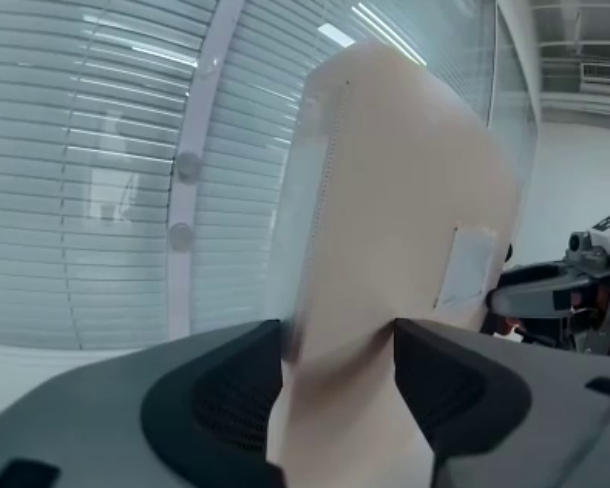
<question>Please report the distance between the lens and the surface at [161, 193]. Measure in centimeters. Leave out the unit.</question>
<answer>30.3</answer>
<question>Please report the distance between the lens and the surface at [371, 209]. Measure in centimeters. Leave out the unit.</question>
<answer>8.6</answer>
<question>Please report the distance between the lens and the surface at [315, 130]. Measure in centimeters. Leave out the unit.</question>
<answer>8.0</answer>
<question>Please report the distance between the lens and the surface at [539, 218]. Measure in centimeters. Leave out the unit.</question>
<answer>195.7</answer>
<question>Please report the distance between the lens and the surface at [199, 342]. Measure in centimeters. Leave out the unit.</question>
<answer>7.5</answer>
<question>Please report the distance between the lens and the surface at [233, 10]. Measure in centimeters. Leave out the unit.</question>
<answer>22.5</answer>
